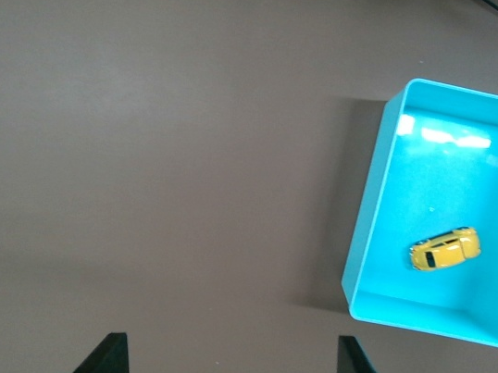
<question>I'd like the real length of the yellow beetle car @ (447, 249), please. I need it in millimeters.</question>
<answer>About 105 millimeters.</answer>
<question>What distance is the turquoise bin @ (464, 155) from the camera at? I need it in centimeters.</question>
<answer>About 55.4 centimeters.</answer>
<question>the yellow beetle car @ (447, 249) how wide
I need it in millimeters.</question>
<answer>About 50 millimeters.</answer>
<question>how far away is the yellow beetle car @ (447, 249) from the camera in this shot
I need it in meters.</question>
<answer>About 0.541 meters.</answer>
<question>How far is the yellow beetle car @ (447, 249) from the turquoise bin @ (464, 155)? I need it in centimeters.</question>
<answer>About 14.9 centimeters.</answer>
